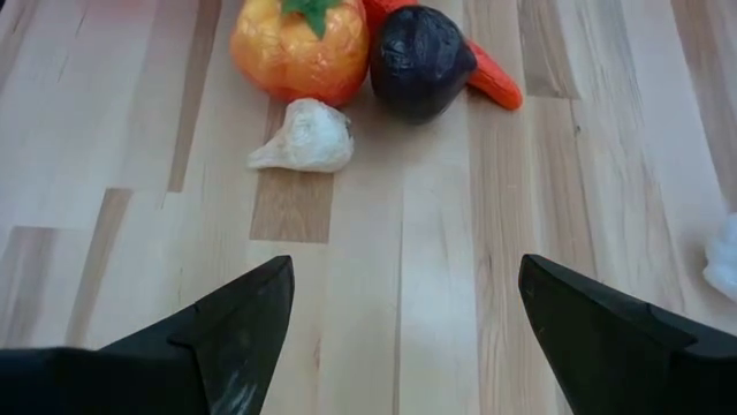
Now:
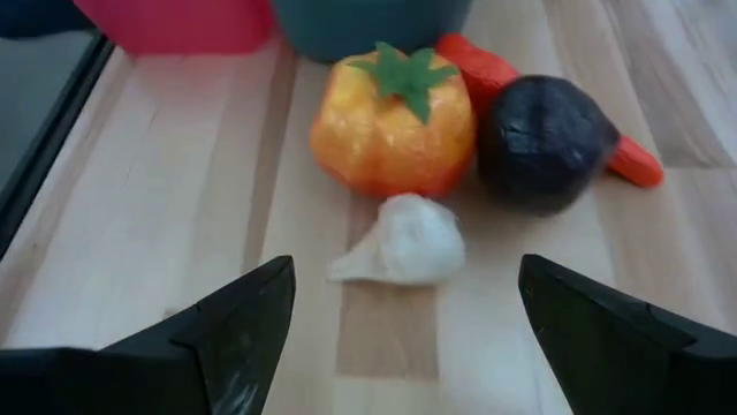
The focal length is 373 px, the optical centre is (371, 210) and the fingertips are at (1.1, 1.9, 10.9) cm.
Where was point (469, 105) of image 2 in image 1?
[361, 26]
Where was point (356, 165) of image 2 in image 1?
[266, 70]
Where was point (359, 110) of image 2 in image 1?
[267, 22]
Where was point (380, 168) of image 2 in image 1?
[286, 75]
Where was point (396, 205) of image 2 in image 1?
[298, 107]
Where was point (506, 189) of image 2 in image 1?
[387, 98]
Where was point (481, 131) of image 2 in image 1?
[371, 49]
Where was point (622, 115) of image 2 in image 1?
[504, 49]
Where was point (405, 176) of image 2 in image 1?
[306, 83]
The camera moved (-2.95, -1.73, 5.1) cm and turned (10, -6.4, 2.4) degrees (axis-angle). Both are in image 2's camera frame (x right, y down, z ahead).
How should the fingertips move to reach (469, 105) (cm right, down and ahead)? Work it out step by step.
In image 1: (361, 26)
Lens distortion: small
With the camera's turn undone = (361, 26) rotated by (-10, 6.4, -2.4) degrees = (396, 101)
Disparity in x = 396 - 469 = -73 px
Pixels from centre = 396 - 371 = 25 px
Depth = (focal length * move right - pixels from centre * move ahead) / disparity = (373 * (-2.95) - 25 * 5.1) / (-73) = (-1100.35 - 127.5) / (-73) = -1227.85 / (-73) = 16.8 cm
Right of the camera = (x - centre x) * depth / focal length = (469 - 371) * 16.8 / 373 = 4.4 cm
Down from the camera = (y - centre y) * depth / focal length = (105 - 210) * 16.8 / 373 = -4.7 cm
From the fingertips = (right, down, depth) - fingertips = (4.4, -4.7, 16.8) - (1.1, 1.9, 10.9) = (3.3, -6.6, 5.9) cm
If I closed now, would that point be between the fingertips? no
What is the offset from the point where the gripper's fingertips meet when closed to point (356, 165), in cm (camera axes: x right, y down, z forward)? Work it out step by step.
In image 1: (266, 70)
Lens distortion: small
With the camera's turn undone = (266, 70) rotated by (-10, 6.4, -2.4) degrees = (310, 146)
Disparity in x = 310 - 356 = -46 px
Pixels from centre = 310 - 371 = -61 px
Depth = (focal length * move right - pixels from centre * move ahead) / disparity = (373 * (-2.95) - (-61) * 5.1) / (-46) = (-1100.35 - (-311.1)) / (-46) = -789.25 / (-46) = 17.2 cm
Right of the camera = (x - centre x) * depth / focal length = (356 - 371) * 17.2 / 373 = -0.7 cm
Down from the camera = (y - centre y) * depth / focal length = (165 - 210) * 17.2 / 373 = -2.1 cm
From the fingertips = (right, down, depth) - fingertips = (-0.7, -2.1, 17.2) - (1.1, 1.9, 10.9) = (-1.8, -4.0, 6.3) cm
If I closed now, would that point be between the fingertips? no
